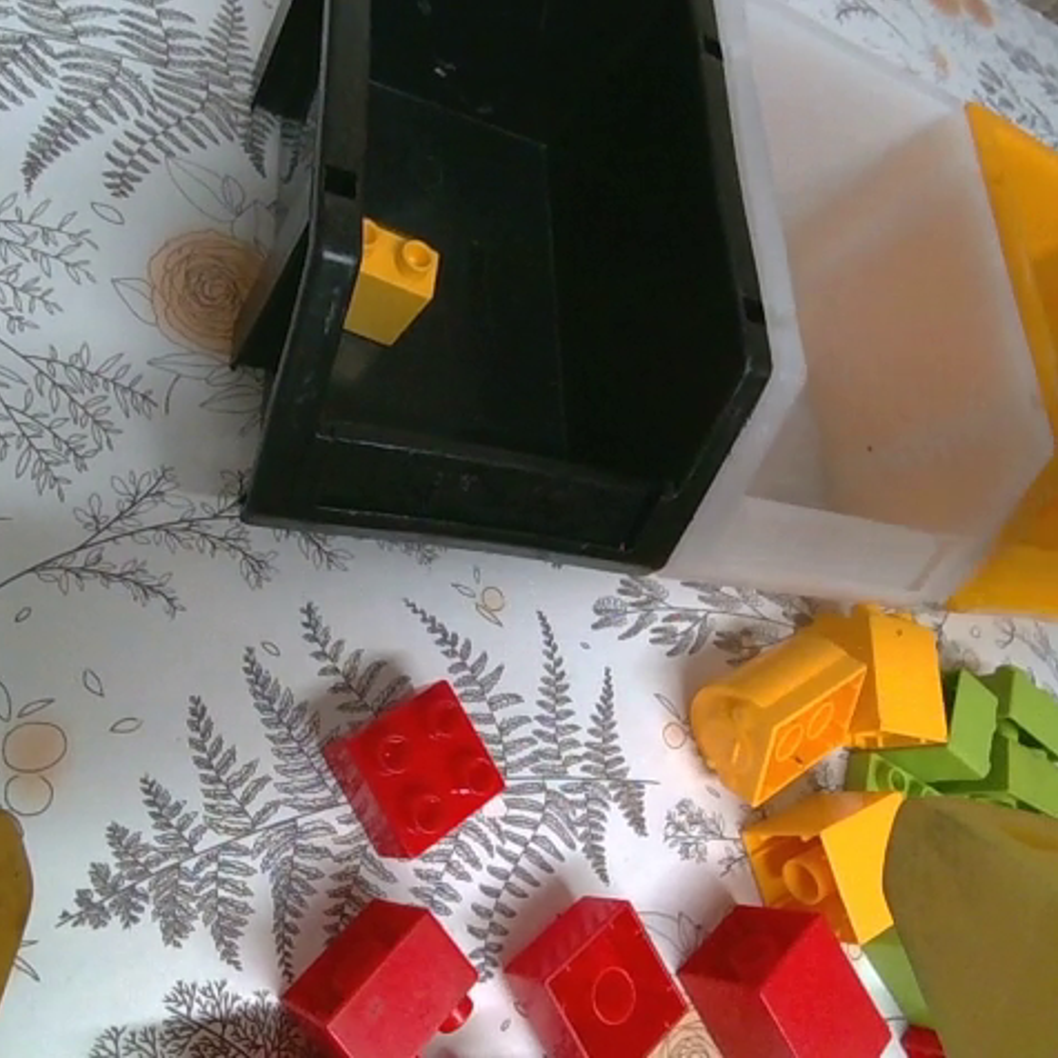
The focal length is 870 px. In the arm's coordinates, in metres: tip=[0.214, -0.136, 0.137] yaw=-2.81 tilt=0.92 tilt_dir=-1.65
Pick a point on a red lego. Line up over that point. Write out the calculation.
Red lego: pixel (592, 981)
Going straight down, the gripper lands at: (198, 850)
Offset right in the image ≈ 0.092 m
Offset up in the image ≈ -0.031 m
Image right, in the arm's axes = (cos(yaw), sin(yaw)) = (cos(-2.81), sin(-2.81)) = (-0.946, -0.326)
Image up, in the arm's axes = (-sin(yaw), cos(yaw)) = (0.326, -0.946)
Move = offset right × image right + offset up × image up = 0.092 × (-0.946, -0.326) + (-0.031) × (0.326, -0.946) = (-0.097, -0.001) m
Goal = tip + move = (0.214, -0.136) + (-0.097, -0.001) = (0.117, -0.137) m
Distance to move = √((-0.097)² + (-0.001)²) = 0.097 m
Lined up before moving (within 0.02 m)? 0.097 ≥ 0.02, so no
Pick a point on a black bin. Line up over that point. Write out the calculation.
Black bin: pixel (556, 412)
Going straight down, the gripper lands at: (198, 850)
Offset right in the image ≈ 0.101 m
Offset up in the image ≈ 0.132 m
Image right, in the arm's axes = (cos(yaw), sin(yaw)) = (cos(-2.81), sin(-2.81)) = (-0.946, -0.326)
Image up, in the arm's axes = (-sin(yaw), cos(yaw)) = (0.326, -0.946)
Move = offset right × image right + offset up × image up = 0.101 × (-0.946, -0.326) + 0.132 × (0.326, -0.946) = (-0.053, -0.158) m
Goal = tip + move = (0.214, -0.136) + (-0.053, -0.158) = (0.161, -0.294) m
Distance to move = √((-0.053)² + (-0.158)²) = 0.167 m
Lined up before moving (within 0.02 m)? 0.167 ≥ 0.02, so no
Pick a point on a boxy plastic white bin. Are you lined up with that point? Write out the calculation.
Boxy plastic white bin: pixel (892, 445)
Going straight down, the gripper lands at: (198, 850)
Offset right in the image ≈ 0.225 m
Offset up in the image ≈ 0.134 m
Image right, in the arm's axes = (cos(yaw), sin(yaw)) = (cos(-2.81), sin(-2.81)) = (-0.946, -0.326)
Image up, in the arm's axes = (-sin(yaw), cos(yaw)) = (0.326, -0.946)
Move = offset right × image right + offset up × image up = 0.225 × (-0.946, -0.326) + 0.134 × (0.326, -0.946) = (-0.169, -0.200) m
Goal = tip + move = (0.214, -0.136) + (-0.169, -0.200) = (0.045, -0.336) m
Distance to move = √((-0.169)² + (-0.200)²) = 0.262 m
Lined up (within 0.02 m)? 0.262 ≥ 0.02, so no
